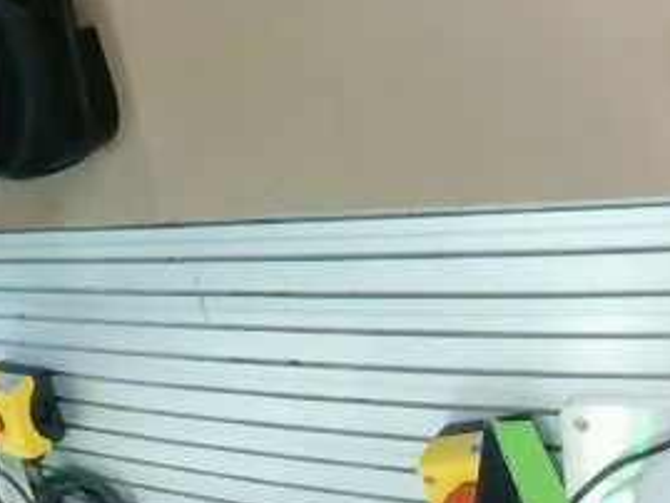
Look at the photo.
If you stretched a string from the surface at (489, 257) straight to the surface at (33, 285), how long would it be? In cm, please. Around 45.2 centimeters.
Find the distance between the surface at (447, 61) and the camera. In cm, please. Around 42.6 centimeters.
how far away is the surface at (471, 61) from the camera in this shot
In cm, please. Around 42.1 centimeters.
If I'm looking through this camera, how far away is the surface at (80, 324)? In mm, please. Around 818 millimeters.
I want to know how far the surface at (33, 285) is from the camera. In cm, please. Around 83.1 centimeters.
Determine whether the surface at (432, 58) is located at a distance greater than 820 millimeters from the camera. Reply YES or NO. NO.
